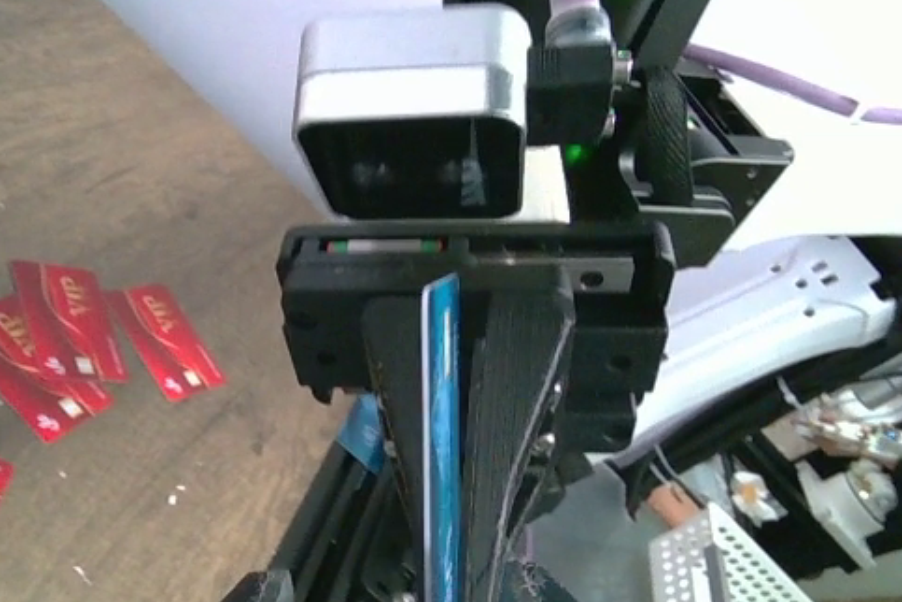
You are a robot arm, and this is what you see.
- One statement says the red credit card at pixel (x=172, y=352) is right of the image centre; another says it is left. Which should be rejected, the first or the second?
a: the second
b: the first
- b: the first
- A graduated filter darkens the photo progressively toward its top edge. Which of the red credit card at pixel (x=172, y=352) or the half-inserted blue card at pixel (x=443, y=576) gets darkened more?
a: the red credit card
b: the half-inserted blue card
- a: the red credit card
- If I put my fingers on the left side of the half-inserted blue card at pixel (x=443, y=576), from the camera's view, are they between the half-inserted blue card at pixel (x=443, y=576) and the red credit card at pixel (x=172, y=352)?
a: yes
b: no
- a: yes
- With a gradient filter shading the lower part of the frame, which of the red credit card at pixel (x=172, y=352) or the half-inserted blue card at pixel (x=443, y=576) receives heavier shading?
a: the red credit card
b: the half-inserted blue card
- b: the half-inserted blue card
